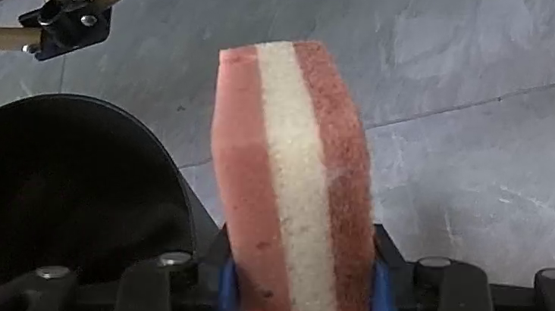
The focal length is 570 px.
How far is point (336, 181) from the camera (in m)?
0.104
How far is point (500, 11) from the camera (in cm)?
64.2
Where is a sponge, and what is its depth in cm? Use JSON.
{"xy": [288, 139], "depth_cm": 10.3}
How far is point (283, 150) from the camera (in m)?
0.102
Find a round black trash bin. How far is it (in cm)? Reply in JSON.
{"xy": [57, 177], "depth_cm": 35.8}
